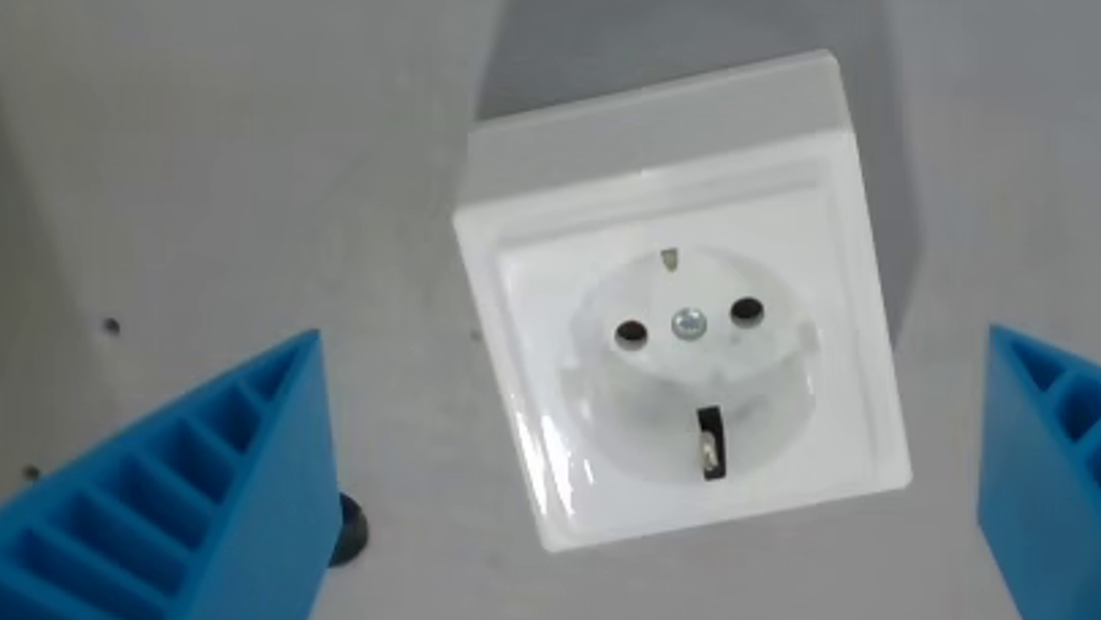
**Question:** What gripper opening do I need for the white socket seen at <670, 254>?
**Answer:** 60mm

